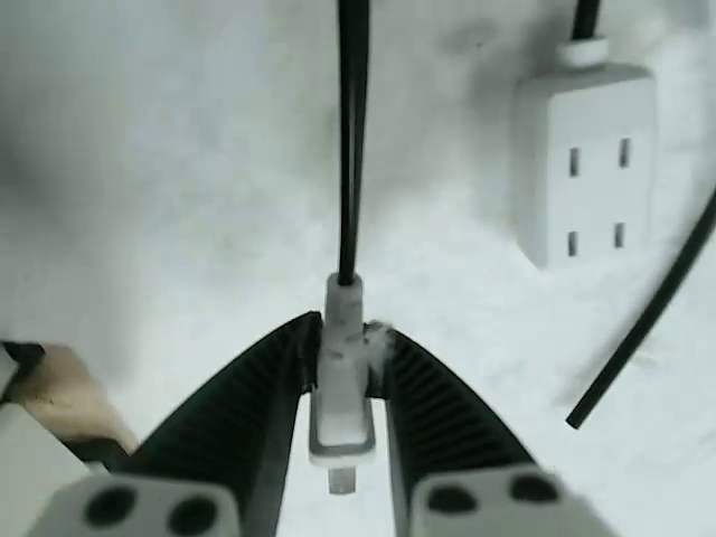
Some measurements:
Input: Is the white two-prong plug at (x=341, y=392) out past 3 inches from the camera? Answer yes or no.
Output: yes
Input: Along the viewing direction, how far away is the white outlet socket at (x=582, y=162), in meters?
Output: 0.126 meters
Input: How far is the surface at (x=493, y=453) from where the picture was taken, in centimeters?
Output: 8.9 centimeters
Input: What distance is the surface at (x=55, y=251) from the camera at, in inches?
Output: 5.8 inches
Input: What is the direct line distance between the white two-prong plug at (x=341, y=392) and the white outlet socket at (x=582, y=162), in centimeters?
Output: 8.1 centimeters
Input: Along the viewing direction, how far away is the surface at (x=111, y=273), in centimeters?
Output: 15.0 centimeters
